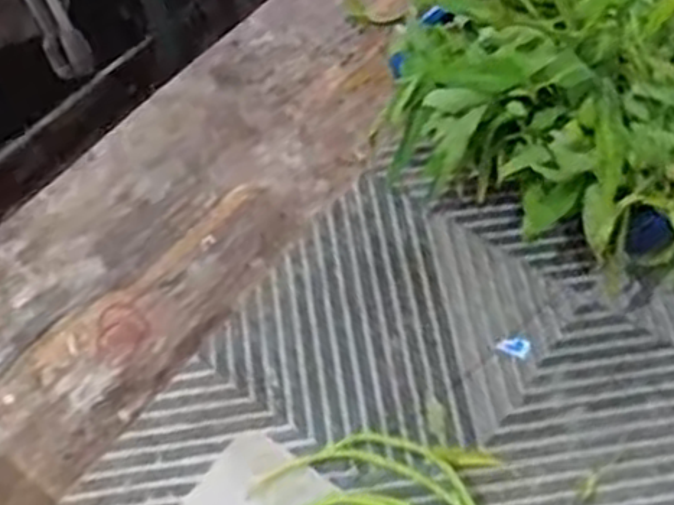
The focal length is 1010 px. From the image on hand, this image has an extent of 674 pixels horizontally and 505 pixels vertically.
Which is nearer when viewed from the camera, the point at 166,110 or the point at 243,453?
the point at 243,453

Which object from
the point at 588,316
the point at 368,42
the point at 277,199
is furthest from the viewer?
the point at 368,42

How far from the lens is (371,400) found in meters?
0.693

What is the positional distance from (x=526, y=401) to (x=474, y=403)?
0.035 m

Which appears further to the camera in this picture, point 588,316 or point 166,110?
point 166,110

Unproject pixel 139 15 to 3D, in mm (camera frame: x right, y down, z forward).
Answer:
(-370, -444, 1872)

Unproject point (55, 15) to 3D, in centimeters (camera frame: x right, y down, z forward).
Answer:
(-40.1, -33.9, 143.0)

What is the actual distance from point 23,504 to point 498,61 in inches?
16.40

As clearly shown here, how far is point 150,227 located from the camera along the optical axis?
0.788m

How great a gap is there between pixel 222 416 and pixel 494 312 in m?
0.201

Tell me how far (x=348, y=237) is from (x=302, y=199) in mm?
54

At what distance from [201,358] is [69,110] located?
4.518ft

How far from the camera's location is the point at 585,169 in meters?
0.618

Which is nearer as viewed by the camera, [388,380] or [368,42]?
[388,380]

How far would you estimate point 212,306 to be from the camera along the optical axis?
74.0 cm

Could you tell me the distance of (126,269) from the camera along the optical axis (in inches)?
30.10

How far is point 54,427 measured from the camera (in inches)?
27.67

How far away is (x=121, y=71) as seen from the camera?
194.1 centimetres

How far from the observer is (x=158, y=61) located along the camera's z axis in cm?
192.0

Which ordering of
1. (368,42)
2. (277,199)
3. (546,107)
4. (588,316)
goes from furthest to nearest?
(368,42), (277,199), (588,316), (546,107)

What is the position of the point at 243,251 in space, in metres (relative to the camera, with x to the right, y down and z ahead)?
(-0.070, -0.001, 0.767)

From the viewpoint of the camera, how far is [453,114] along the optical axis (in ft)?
2.168

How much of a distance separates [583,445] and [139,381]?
30.2cm
